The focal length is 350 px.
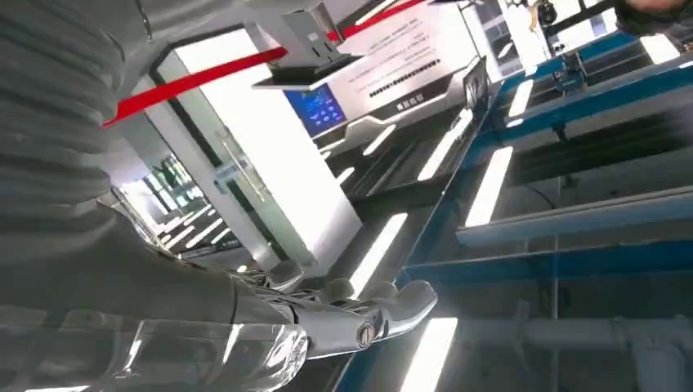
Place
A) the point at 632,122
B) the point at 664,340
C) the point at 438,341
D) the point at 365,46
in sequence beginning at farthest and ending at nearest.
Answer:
the point at 365,46 → the point at 632,122 → the point at 438,341 → the point at 664,340

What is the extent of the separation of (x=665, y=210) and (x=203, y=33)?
3.804m

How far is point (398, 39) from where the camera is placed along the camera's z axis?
611.4cm

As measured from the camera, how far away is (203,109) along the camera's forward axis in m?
3.377

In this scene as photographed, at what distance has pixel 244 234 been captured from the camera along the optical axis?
13.172 ft

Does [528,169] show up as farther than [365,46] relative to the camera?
No

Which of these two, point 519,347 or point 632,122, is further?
point 632,122

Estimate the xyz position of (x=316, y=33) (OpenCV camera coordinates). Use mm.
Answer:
(-131, -710, 1511)

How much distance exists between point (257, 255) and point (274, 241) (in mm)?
263

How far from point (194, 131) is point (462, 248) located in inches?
113.28

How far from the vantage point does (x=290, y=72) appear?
1.496m

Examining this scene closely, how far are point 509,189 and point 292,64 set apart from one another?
8.978ft

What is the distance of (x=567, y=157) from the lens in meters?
3.306

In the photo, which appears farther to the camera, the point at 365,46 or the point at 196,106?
the point at 365,46

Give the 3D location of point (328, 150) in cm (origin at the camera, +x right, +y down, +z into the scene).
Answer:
(-33.8, -88.4, 654.0)

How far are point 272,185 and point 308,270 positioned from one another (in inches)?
39.72

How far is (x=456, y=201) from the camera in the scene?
3.449 m

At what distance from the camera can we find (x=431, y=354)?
2012 millimetres

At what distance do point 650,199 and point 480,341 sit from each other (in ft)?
4.200

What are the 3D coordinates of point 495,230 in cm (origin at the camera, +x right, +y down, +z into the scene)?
(109.5, 23.7, 260.9)

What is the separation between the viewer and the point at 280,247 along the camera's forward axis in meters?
3.933

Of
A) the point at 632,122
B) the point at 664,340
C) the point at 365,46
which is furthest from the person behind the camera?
the point at 365,46

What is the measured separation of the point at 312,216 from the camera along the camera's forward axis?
3700 millimetres
